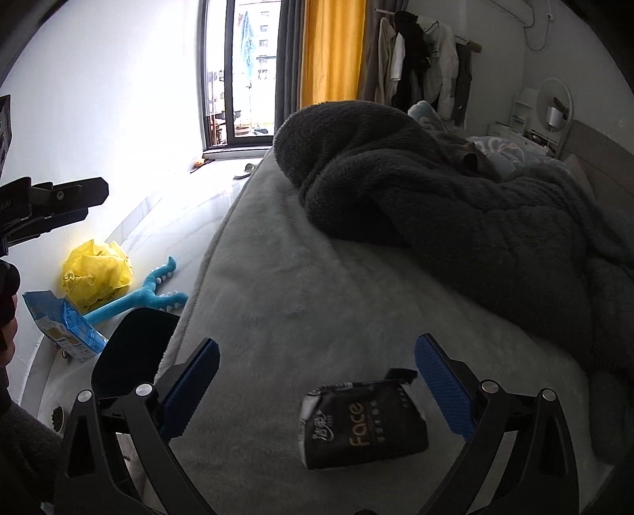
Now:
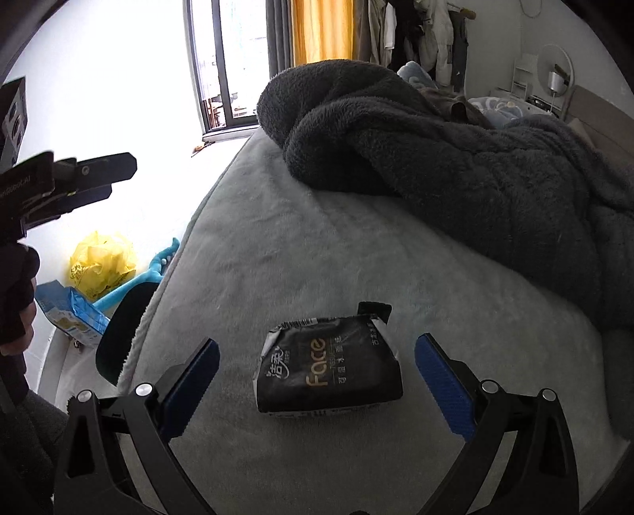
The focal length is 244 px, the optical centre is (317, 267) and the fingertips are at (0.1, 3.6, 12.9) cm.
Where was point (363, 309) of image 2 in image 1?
[393, 375]
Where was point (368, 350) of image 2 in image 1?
[400, 412]
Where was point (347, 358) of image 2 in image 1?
[383, 420]
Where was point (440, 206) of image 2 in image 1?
[453, 266]
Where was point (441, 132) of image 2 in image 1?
[458, 191]
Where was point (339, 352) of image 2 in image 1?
[376, 415]
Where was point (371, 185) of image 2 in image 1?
[386, 238]
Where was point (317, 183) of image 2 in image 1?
[334, 231]
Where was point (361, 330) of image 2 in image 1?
[393, 394]
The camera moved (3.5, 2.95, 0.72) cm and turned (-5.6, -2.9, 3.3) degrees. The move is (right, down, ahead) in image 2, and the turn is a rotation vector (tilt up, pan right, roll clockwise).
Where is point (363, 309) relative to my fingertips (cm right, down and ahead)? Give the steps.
Match in image 1: (393, 375)
Lens distortion: too large to triangulate
Depth ≈ 15.7 cm
Right of the camera ≈ 3.1 cm
Down from the camera ≈ 2.8 cm
Offset = (right, down, depth) - fingertips = (3.1, 2.8, 15.7) - (0.1, 3.6, 12.9) = (3.0, -0.8, 2.8) cm
Between the fingers? no
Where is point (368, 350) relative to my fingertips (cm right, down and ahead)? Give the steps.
Match in image 1: (400, 412)
Lens distortion: too large to triangulate
Depth ≈ 11.6 cm
Right of the camera ≈ 2.6 cm
Down from the camera ≈ 4.2 cm
Offset = (right, down, depth) - fingertips = (2.6, 4.2, 11.6) - (0.1, 3.6, 12.9) = (2.5, 0.6, -1.3) cm
Between the fingers? maybe
